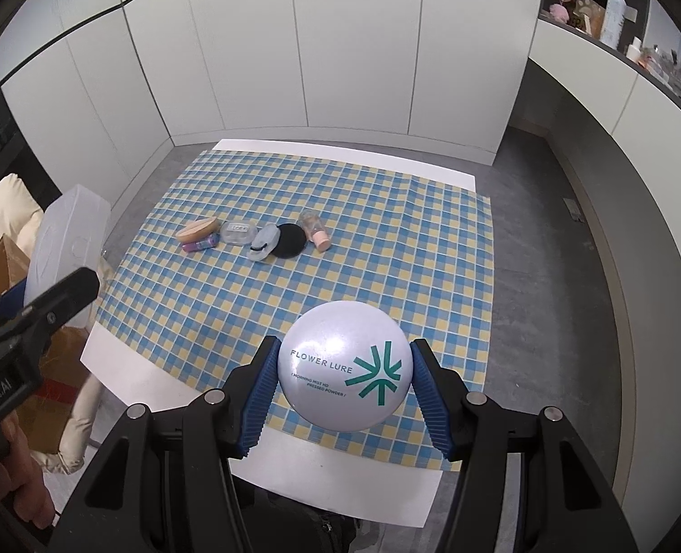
- estimated 3D distance, the surface at (321, 313) to the surface at (356, 395): 3.7 cm.
- line length the surface at (228, 352) to the round white powder compact seen at (343, 364): 25.3 cm.
- pixel of the checked cloth: (386, 239)
- the black puff range from camera: 36.9 cm.
- spatial distance the surface at (289, 128) to the surface at (156, 105): 84.0 cm.
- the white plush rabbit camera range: White plush rabbit not visible.
